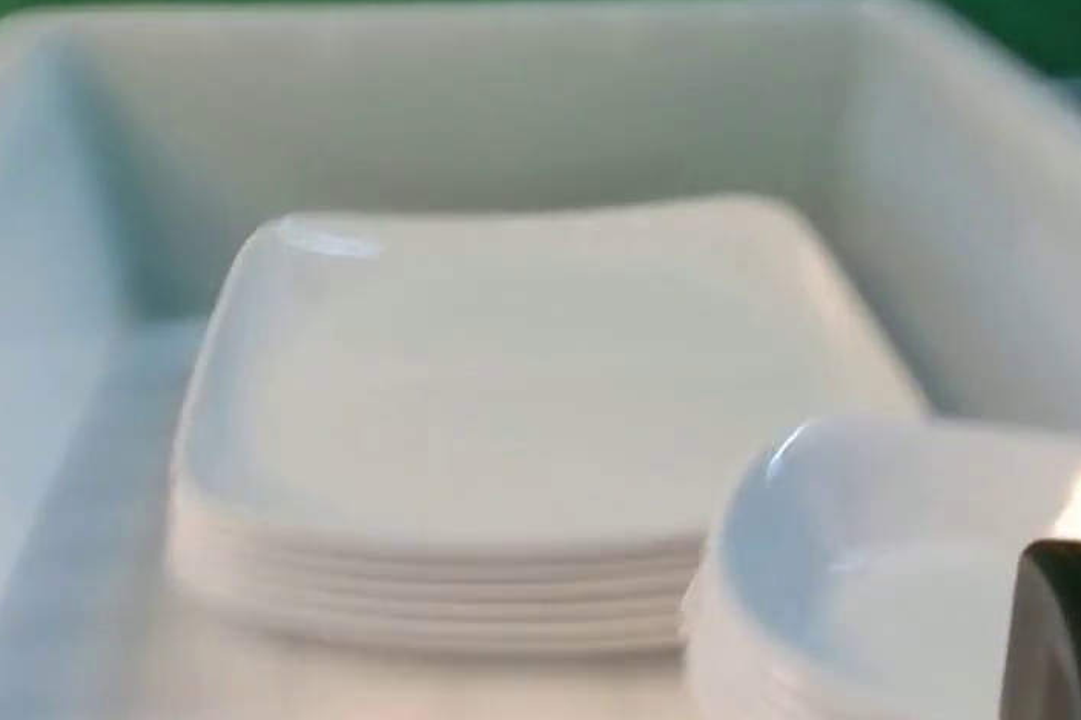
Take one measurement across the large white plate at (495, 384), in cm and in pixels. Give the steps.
Actual size ~ 23.3 cm
Edge pixels: (188, 396), (900, 365)
Size in the image = sqrt((900 - 188)**2 + (396 - 365)**2) = 713 px
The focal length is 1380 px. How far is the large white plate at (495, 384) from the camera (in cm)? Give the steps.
Depth = focal length * actual size / size in the image = 1380 * 23.3 / 713 = 45.1 cm
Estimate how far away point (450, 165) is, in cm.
60.2
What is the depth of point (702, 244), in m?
0.575
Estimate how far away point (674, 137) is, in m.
0.607
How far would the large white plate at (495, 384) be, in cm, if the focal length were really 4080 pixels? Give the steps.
Depth = focal length * actual size / size in the image = 4080 * 23.3 / 713 = 133.3 cm
